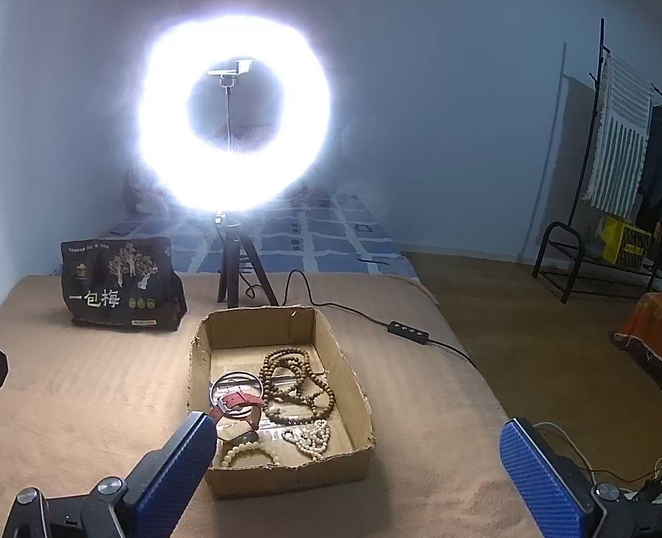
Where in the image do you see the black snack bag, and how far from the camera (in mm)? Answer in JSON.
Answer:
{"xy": [122, 284], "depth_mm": 500}

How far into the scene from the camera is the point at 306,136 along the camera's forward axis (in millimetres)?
440

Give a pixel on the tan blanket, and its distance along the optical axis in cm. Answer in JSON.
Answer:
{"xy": [75, 401], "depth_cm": 34.3}

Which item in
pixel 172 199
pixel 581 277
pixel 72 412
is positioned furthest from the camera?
pixel 581 277

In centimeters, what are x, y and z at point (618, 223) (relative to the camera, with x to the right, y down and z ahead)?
(171.8, -35.2, 152.2)

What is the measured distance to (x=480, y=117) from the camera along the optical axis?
1.682 meters

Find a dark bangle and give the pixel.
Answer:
[236,379]

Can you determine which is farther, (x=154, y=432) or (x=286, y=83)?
(x=286, y=83)

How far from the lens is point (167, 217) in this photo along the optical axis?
3.813 feet

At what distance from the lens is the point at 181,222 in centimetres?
111.3

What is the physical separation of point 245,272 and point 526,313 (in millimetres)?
1300

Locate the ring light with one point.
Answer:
(231, 113)

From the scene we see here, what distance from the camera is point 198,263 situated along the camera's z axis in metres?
0.803

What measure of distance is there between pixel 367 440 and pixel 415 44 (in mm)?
1869

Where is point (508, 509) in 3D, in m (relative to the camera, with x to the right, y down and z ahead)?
(0.187, 0.249, 0.258)

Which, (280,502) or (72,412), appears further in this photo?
(72,412)

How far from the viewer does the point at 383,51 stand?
1515mm

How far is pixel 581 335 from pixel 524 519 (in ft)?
4.573

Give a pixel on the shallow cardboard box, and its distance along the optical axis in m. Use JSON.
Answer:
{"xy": [291, 471], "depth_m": 0.254}

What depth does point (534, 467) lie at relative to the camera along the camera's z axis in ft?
0.234

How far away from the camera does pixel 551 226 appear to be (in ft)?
5.536

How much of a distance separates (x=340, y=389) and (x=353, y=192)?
5.053 feet
